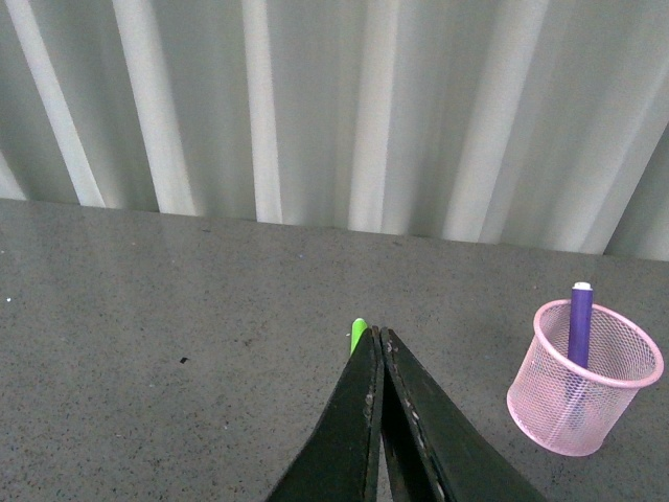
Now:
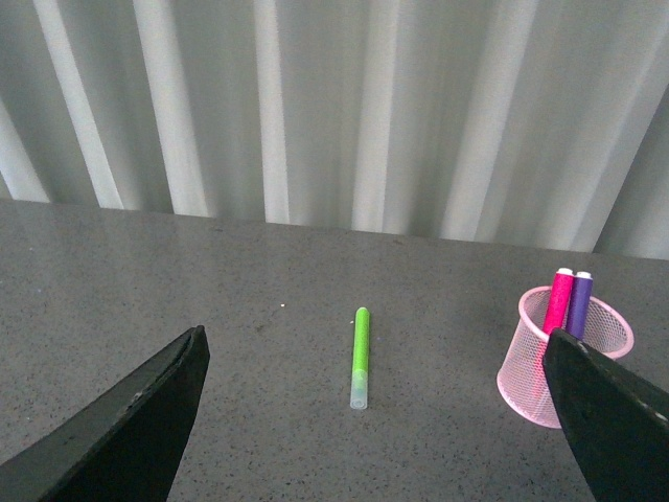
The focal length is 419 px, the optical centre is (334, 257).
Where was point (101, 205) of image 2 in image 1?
[82, 203]
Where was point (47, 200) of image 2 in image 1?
[23, 197]
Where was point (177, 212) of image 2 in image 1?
[162, 211]
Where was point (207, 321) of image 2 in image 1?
[191, 334]
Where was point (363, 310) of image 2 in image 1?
[360, 321]
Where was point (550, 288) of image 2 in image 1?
[567, 302]
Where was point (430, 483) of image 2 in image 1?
out of view
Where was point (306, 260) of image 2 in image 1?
[300, 265]
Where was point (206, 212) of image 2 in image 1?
[193, 211]
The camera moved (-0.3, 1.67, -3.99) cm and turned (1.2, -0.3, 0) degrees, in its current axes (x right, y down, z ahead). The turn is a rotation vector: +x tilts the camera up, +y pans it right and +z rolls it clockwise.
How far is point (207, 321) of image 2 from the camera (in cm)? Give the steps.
Same point in image 1: (191, 334)
Lens distortion: small
With the camera's turn undone = (191, 334) rotated by (-1.2, 0.3, 0) degrees = (193, 343)
Shift in y = 343 − 321 = 22 px
Pixels from centre = 343 − 257 = 86 px
Depth = (focal length × move down − pixels from centre × move ahead) / shift = (419 × 1.67 − 86 × (-3.99)) / 22 = (699.73 − (-343.14)) / 22 = 1042.87 / 22 = 47.4 cm
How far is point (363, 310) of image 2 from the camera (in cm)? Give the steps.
Same point in image 1: (360, 321)
Lens distortion: small
With the camera's turn undone = (360, 321) rotated by (-1.2, 0.3, 0) degrees = (362, 330)
Shift in y = 330 − 310 = 20 px
Pixels from centre = 330 − 257 = 73 px
Depth = (focal length × move down − pixels from centre × move ahead) / shift = (419 × 1.67 − 73 × (-3.99)) / 20 = (699.73 − (-291.27)) / 20 = 991 / 20 = 49.5 cm
